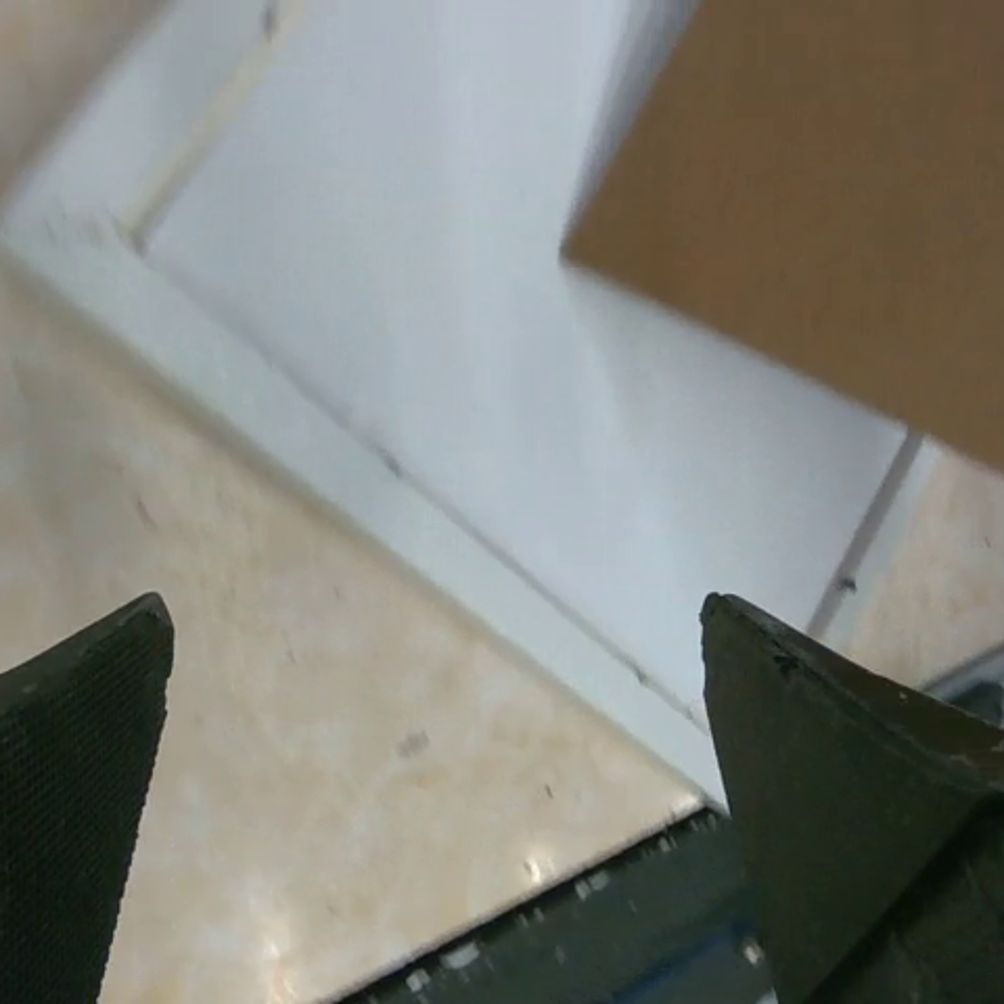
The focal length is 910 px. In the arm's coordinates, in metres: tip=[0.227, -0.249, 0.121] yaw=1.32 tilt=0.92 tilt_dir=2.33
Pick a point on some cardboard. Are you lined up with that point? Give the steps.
Cardboard: pixel (967, 197)
Spot straight below the gripper: (205, 530)
Offset right in the image ≈ 0.156 m
Offset up in the image ≈ 0.085 m
Image right, in the arm's axes = (cos(yaw), sin(yaw)) = (cos(1.32), sin(1.32)) = (0.248, 0.969)
Image up, in the arm's axes = (-sin(yaw), cos(yaw)) = (-0.969, 0.248)
Move = offset right × image right + offset up × image up = 0.156 × (0.248, 0.969) + 0.085 × (-0.969, 0.248) = (-0.044, 0.172) m
New position = tip + move = (0.227, -0.249) + (-0.044, 0.172) = (0.183, -0.077) m
Length of the move = √((-0.044)² + 0.172²) = 0.178 m
Lined up (within 0.02 m)? 0.178 ≥ 0.02, so no
